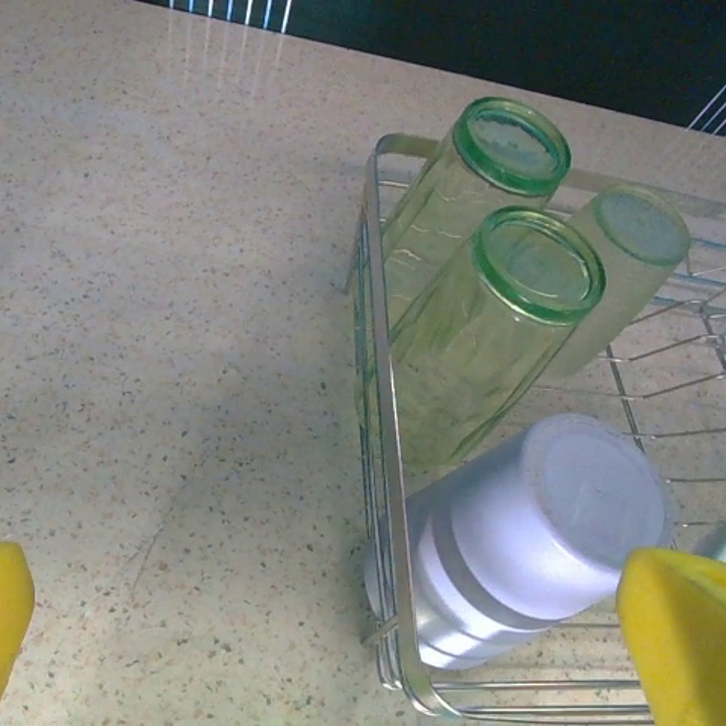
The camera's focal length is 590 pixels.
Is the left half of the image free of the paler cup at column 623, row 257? Yes
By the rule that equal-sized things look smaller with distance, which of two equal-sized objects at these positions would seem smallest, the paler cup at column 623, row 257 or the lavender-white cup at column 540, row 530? The paler cup
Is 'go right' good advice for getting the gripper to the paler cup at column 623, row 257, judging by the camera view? Yes
